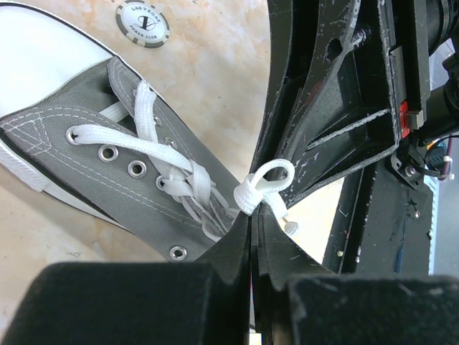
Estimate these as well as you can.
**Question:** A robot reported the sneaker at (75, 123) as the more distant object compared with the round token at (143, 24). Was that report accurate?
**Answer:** no

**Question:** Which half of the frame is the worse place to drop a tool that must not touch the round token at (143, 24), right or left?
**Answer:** left

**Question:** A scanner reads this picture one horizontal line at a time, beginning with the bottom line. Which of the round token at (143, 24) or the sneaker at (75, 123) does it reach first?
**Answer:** the sneaker

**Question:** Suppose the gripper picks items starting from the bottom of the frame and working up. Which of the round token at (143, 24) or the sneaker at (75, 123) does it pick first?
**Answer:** the sneaker

